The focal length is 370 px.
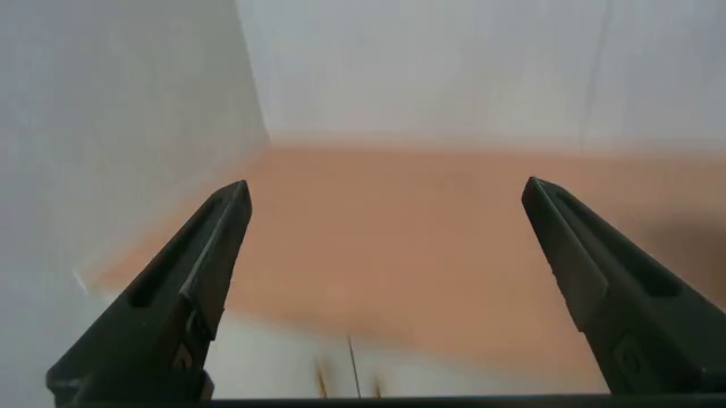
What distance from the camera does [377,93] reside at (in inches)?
34.18

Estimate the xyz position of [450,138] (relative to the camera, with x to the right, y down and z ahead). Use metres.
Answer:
(0.191, -0.143, 0.788)

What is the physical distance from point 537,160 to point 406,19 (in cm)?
38.5

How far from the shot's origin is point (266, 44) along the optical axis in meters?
0.88

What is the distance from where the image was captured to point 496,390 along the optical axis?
1.318 feet

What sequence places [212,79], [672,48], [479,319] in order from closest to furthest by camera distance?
1. [479,319]
2. [672,48]
3. [212,79]

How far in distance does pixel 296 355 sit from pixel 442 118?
0.61m

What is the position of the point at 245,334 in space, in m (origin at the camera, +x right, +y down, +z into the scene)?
(-0.158, 0.177, 0.502)

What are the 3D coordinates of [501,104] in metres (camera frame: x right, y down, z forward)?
(0.304, -0.218, 0.798)

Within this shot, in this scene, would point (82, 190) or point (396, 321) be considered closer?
point (396, 321)

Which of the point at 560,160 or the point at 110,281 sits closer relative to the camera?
the point at 110,281

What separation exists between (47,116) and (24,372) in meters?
0.37

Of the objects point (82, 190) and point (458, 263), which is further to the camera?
point (82, 190)

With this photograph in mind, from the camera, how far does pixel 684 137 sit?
2.313 feet

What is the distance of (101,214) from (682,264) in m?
0.84

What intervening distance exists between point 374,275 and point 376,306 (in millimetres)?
51

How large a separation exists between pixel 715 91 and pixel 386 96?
62.6 cm

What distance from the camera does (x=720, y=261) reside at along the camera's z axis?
43.6 cm

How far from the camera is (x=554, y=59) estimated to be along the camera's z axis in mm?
719

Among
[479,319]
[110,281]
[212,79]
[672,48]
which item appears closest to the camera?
[479,319]

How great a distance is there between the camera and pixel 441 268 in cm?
47.3

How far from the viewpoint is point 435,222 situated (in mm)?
553

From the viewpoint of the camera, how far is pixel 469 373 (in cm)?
40.4
